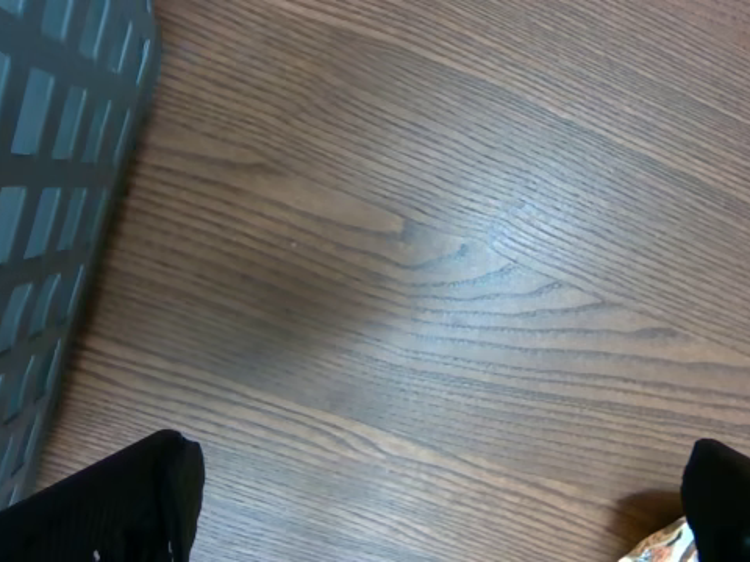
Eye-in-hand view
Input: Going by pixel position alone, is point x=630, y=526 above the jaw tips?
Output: no
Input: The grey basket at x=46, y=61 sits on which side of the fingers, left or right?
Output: left
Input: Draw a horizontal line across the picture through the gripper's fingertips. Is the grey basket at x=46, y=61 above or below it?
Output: above
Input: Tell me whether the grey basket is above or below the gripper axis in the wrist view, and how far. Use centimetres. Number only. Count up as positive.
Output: 6.6
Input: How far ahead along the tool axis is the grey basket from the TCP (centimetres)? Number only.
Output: 9.1
